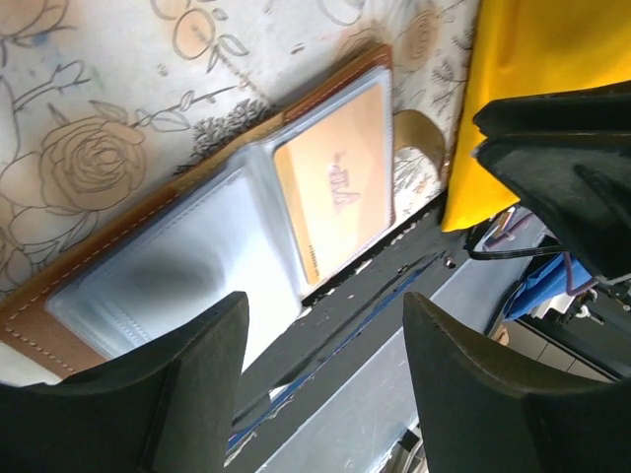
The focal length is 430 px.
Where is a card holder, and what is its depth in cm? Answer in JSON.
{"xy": [138, 278], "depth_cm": 12.1}
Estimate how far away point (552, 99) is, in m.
0.16
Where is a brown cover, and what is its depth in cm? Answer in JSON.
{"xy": [22, 324], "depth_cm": 11.0}
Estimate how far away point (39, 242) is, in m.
0.11
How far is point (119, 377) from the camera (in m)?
0.07
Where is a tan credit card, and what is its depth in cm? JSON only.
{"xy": [332, 163], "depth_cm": 16.6}
